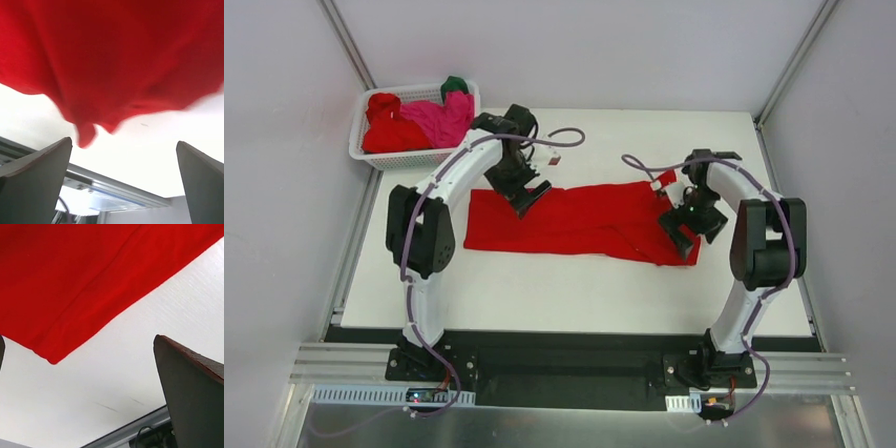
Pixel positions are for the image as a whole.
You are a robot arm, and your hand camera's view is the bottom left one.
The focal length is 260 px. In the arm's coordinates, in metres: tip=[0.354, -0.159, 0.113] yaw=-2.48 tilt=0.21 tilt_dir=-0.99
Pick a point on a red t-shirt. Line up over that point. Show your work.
Red t-shirt: at (86, 236)
Spot straight below the gripper: (77, 263)
Error right in the picture ≈ 0.008 m
Error up in the picture ≈ 0.024 m
Picture right, in the arm's axes = (cos(yaw), sin(yaw)) = (cos(-2.48), sin(-2.48)) = (-0.789, -0.614)
Picture up, in the arm's axes = (-sin(yaw), cos(yaw)) = (0.614, -0.789)
Move = error right × picture right + error up × picture up = 0.008 × (-0.789, -0.614) + 0.024 × (0.614, -0.789) = (0.008, -0.024) m
Goal = tip + move = (0.354, -0.159) + (0.008, -0.024) = (0.362, -0.183) m
Distance to move = √(0.008² + (-0.024)²) = 0.025 m
Lined up to begin with (within 0.02 m)? 0.025 ≥ 0.02, so no
